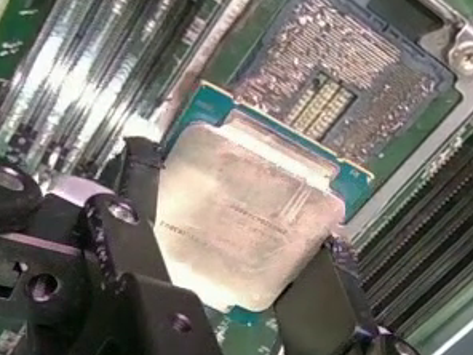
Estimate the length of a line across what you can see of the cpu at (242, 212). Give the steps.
True size: about 4.0 cm
Opposite edges: (162, 167), (314, 252)
Size in the image = sqrt((314 - 162)^2 + (252 - 167)^2) = 174 px
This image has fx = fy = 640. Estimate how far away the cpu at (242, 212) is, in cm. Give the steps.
Distance from the camera = focal length * true size / size in the image = 640 * 4.0 / 174 = 14.7 cm
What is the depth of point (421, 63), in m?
0.172
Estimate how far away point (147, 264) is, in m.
0.102
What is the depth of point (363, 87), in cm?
17.6
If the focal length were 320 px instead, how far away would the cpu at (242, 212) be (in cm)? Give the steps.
Distance from the camera = focal length * true size / size in the image = 320 * 4.0 / 174 = 7.4 cm
